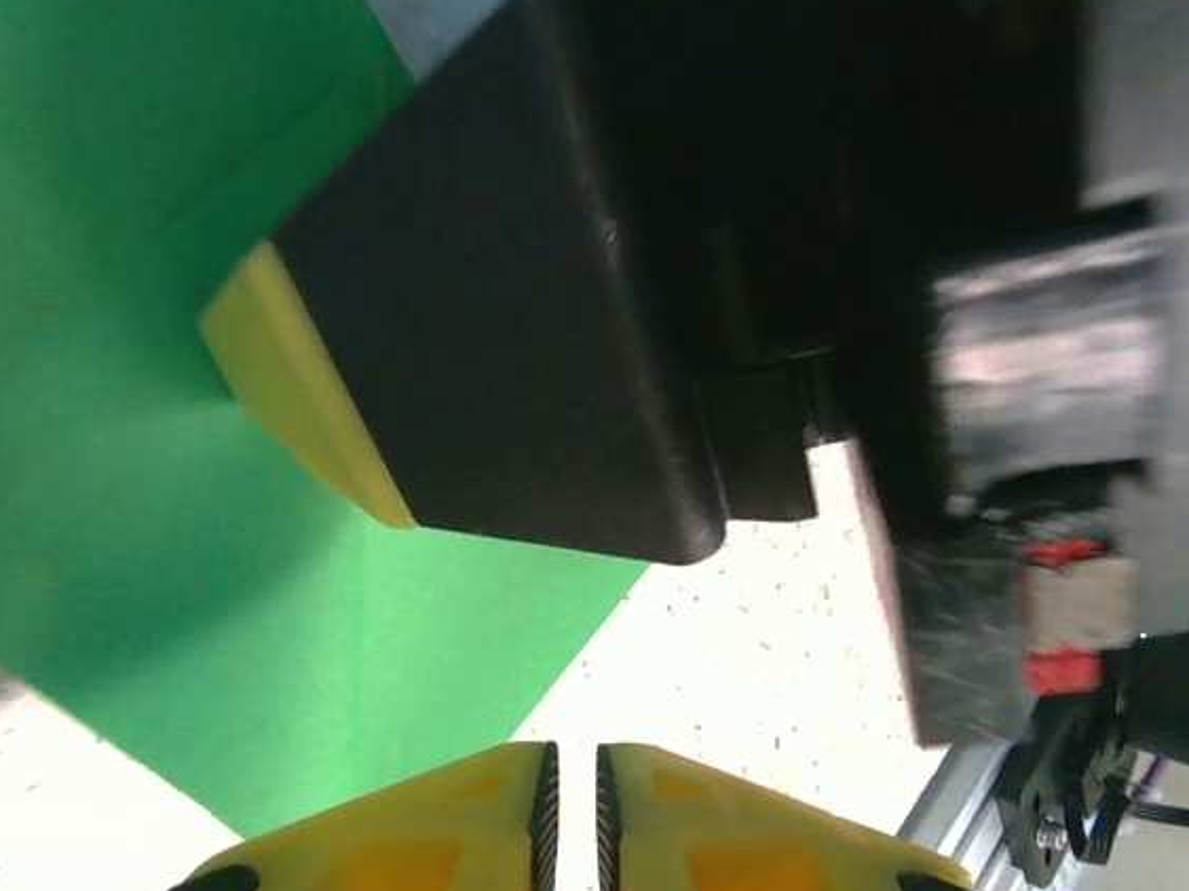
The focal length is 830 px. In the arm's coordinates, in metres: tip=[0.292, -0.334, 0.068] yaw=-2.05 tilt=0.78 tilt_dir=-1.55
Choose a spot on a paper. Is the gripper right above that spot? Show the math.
Paper: at (144, 503)
Where the gripper would land: (360, 655)
Gap right in the picture ≈ -0.031 m
Gap up in the picture ≈ 0.028 m
Picture right, in the arm's axes = (cos(yaw), sin(yaw)) = (cos(-2.05), sin(-2.05)) = (-0.461, -0.887)
Picture up, in the arm's axes = (-sin(yaw), cos(yaw)) = (0.887, -0.461)
Move = gap right × picture right + gap up × picture up = -0.031 × (-0.461, -0.887) + 0.028 × (0.887, -0.461) = (0.039, 0.015) m
Target = tip + move = (0.292, -0.334) + (0.039, 0.015) = (0.331, -0.319) m
Distance to move = √(0.039² + 0.015²) = 0.042 m
Lined up (within 0.02 m)? 0.042 ≥ 0.02, so no
